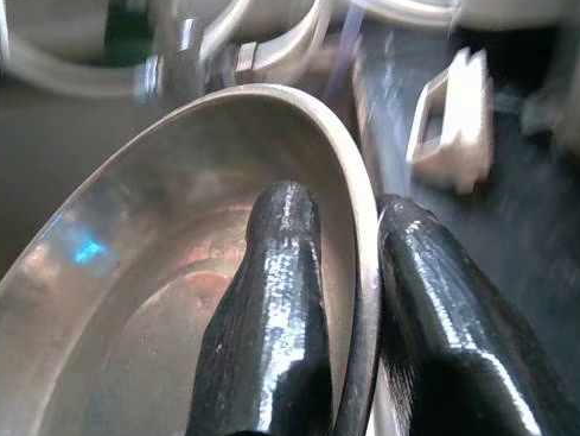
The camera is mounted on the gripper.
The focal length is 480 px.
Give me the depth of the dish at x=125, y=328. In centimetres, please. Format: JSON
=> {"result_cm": 18.9}
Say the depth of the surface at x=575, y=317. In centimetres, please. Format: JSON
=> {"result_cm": 15.8}
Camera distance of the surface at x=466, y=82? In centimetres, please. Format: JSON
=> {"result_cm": 24.4}
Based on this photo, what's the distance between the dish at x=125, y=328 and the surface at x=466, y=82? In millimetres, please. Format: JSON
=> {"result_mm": 203}
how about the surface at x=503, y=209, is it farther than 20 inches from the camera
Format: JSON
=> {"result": false}
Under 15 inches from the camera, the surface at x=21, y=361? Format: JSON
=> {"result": true}
